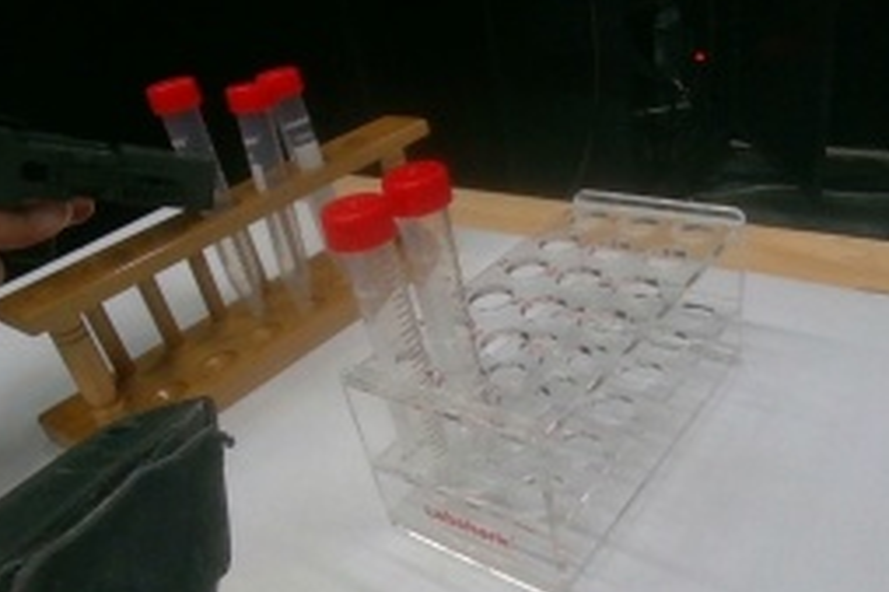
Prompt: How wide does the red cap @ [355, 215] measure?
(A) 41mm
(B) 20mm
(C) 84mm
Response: (B)

